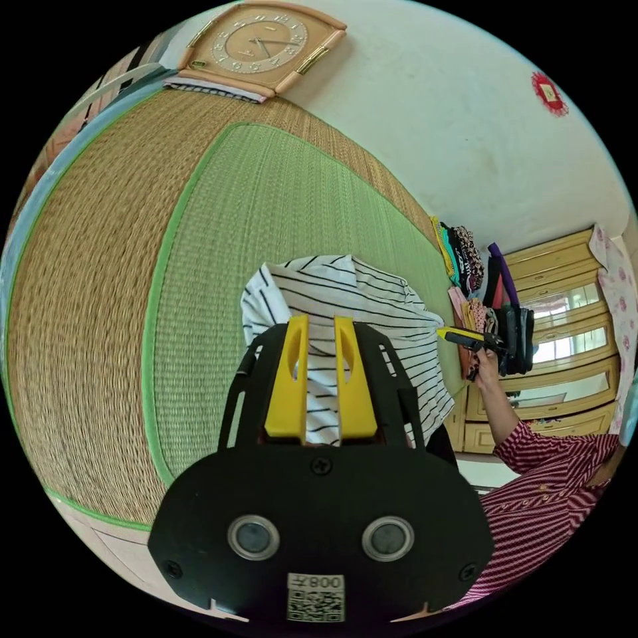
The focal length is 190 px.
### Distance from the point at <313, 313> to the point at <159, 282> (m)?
Approximately 0.183m.

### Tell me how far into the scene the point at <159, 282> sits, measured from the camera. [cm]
14.1cm, roughly.

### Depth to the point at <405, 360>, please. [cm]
35.7cm, roughly.

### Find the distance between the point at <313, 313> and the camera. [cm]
Maybe 24.1cm.

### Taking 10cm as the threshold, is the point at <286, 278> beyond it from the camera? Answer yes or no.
yes

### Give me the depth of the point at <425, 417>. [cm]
It's about 30.3cm away.

